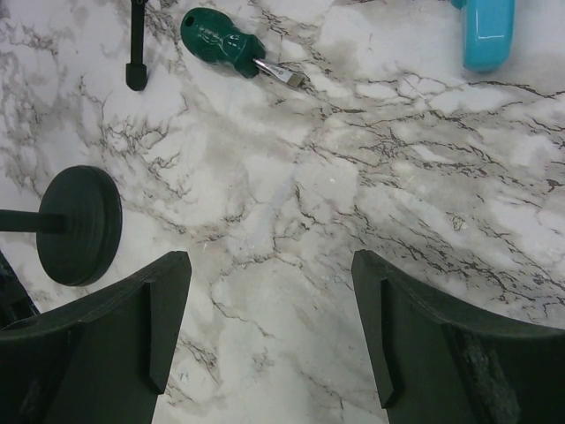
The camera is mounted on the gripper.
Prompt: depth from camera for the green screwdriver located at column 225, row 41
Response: Roughly 222 mm

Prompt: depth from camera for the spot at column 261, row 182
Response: Roughly 230 mm

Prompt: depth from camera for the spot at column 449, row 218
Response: Roughly 174 mm

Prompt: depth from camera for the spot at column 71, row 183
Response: Roughly 305 mm

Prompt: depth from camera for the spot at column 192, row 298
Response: Roughly 249 mm

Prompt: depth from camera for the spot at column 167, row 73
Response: Roughly 285 mm

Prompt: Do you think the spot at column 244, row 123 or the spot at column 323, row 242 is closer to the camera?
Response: The spot at column 323, row 242

